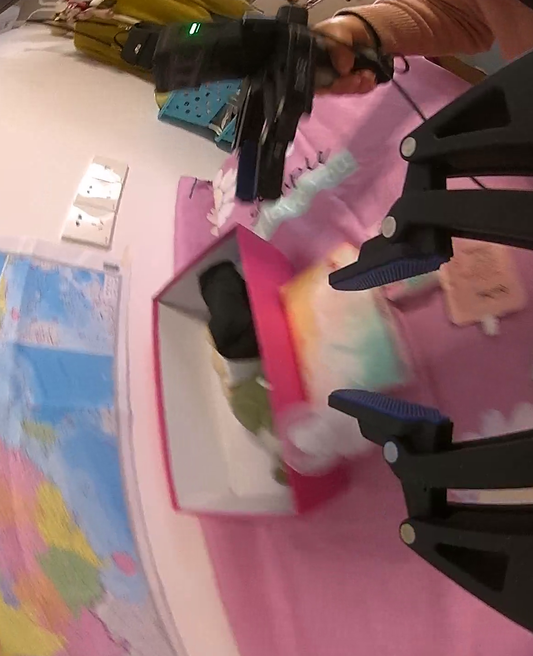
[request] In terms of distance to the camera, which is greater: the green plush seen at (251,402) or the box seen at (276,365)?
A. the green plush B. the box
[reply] A
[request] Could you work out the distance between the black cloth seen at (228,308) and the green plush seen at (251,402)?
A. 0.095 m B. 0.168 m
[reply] A
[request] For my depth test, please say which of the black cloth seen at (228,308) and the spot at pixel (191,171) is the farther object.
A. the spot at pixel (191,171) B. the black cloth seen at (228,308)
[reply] A
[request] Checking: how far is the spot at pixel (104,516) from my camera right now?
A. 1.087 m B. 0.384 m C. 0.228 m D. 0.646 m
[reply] C
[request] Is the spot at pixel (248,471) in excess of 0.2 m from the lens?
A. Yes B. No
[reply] A
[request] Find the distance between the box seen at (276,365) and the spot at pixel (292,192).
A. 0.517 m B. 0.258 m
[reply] B
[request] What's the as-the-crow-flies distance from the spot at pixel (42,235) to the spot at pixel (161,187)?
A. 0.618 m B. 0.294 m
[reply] B
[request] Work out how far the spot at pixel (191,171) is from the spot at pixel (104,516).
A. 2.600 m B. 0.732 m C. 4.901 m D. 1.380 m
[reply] B
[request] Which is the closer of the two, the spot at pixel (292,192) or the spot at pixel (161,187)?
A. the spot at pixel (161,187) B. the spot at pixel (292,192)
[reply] B
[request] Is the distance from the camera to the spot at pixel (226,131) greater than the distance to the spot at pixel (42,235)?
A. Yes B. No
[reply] A
